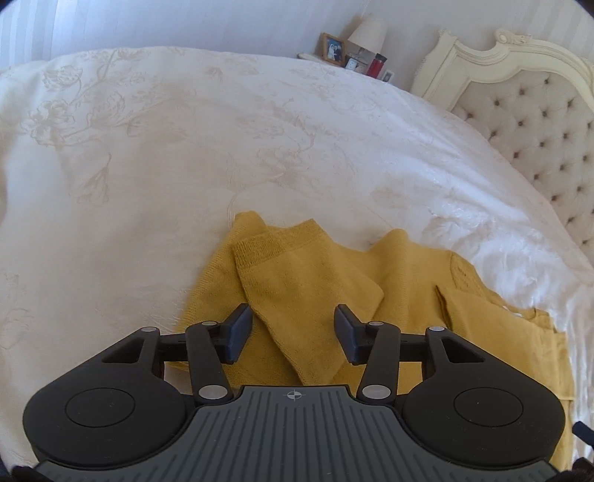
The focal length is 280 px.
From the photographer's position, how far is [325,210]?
0.840ft

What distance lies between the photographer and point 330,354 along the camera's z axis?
14.7 cm

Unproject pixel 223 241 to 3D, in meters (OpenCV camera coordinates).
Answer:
(-0.046, -0.005, 0.177)

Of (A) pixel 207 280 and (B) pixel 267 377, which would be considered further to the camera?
(A) pixel 207 280

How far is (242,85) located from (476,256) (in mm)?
421

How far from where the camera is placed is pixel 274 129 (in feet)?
1.011

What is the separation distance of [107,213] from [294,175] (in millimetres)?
178

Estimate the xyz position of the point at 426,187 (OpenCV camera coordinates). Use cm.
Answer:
(20.8, -9.7, 39.2)

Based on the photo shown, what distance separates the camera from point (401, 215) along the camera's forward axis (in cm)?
30.7

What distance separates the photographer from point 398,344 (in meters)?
0.084

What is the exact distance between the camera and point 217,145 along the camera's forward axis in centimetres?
25.0

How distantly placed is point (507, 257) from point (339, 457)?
521mm

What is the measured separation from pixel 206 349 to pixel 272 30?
1.513m

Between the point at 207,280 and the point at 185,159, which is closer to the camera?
the point at 207,280

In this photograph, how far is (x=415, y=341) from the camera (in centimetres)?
9.1

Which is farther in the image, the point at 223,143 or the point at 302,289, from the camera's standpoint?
the point at 223,143

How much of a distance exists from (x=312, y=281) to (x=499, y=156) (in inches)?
47.42

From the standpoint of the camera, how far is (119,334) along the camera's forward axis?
0.121 metres

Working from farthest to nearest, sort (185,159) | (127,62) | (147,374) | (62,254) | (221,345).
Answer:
1. (127,62)
2. (185,159)
3. (62,254)
4. (221,345)
5. (147,374)

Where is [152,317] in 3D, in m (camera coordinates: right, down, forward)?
(-0.078, 0.038, 0.136)

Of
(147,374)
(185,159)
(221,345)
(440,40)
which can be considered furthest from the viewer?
(440,40)

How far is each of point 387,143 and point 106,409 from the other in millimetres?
484

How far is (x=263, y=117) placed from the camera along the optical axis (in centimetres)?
31.6
